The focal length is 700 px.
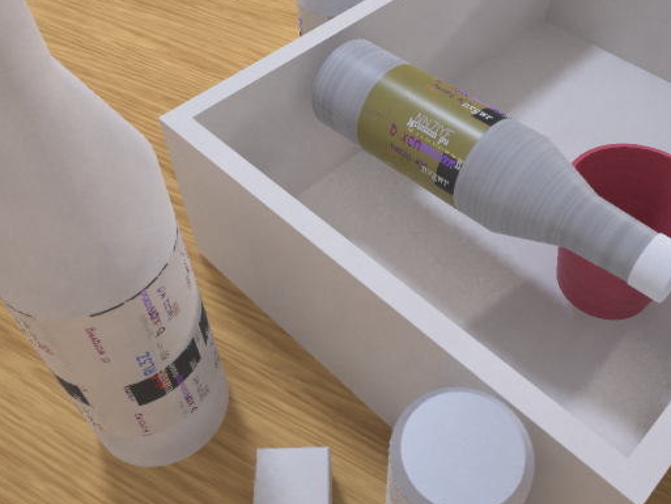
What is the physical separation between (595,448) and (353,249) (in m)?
0.13

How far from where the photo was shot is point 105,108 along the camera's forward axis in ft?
0.84

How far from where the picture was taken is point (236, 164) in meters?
0.37

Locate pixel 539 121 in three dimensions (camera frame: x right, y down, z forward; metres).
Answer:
(0.163, -0.105, 0.552)

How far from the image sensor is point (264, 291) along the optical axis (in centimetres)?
43.0

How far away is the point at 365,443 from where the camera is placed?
39.9cm

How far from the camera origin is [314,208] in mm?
503

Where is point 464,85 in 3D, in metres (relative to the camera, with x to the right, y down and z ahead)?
(0.109, -0.139, 0.581)

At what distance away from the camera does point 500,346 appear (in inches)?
16.92

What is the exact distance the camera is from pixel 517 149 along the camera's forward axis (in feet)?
1.18

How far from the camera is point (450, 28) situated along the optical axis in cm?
52.7

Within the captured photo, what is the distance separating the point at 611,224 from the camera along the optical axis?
1.119 feet

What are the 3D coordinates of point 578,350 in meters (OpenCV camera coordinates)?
(0.149, 0.060, 0.426)
